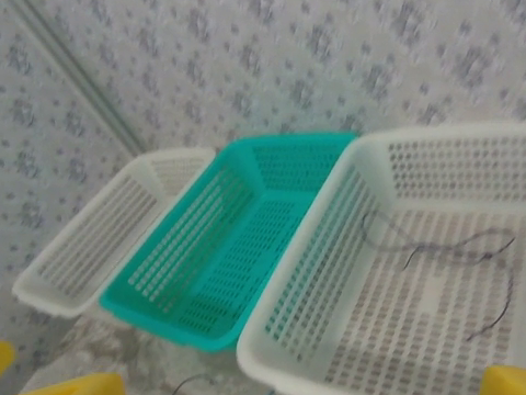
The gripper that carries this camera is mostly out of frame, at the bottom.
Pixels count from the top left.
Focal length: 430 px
Measured along the approach axis, the fingertips are short of the white basket at (353, 334) by 0.315m.
The lateral move that lines the hand up with the white basket at (353, 334) is 0.063m right.
